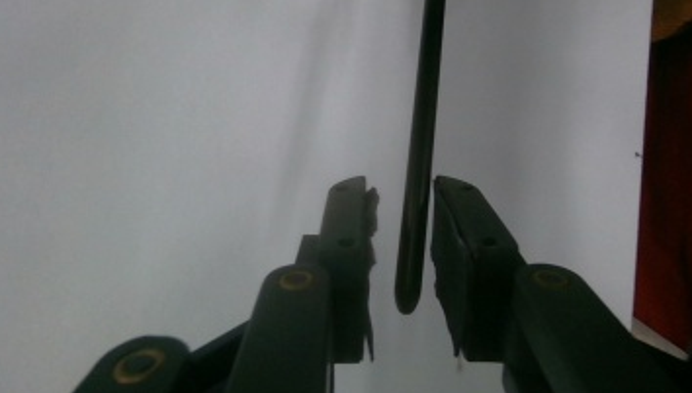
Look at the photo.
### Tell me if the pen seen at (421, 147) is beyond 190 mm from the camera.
No.

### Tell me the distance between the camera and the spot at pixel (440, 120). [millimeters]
159

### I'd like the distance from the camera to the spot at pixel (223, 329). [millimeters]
142

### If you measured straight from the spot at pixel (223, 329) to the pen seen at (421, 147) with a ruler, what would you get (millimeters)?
96

